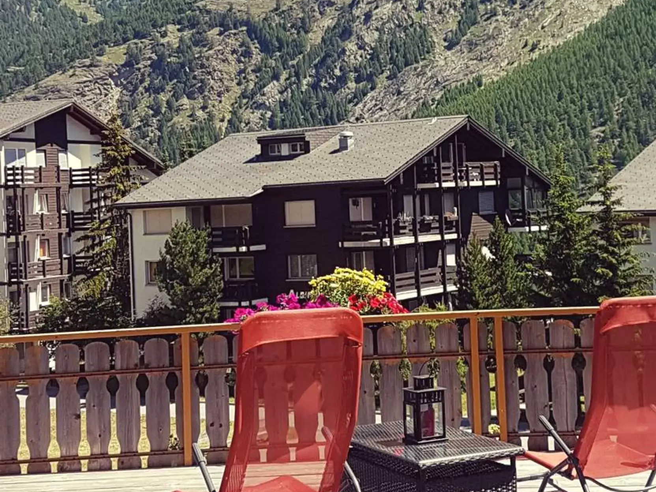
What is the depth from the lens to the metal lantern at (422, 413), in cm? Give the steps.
Edges: (422, 375), (424, 443)
Real span parallel to the image plane ≈ 35.7 cm
Span in the image = √((424 - 422)² + (443 - 375)²) = 68 px
Focal length ≈ 1190 px
Depth = focal length · real span / span in the image = 1190 · 35.7 / 68 = 624.8 cm
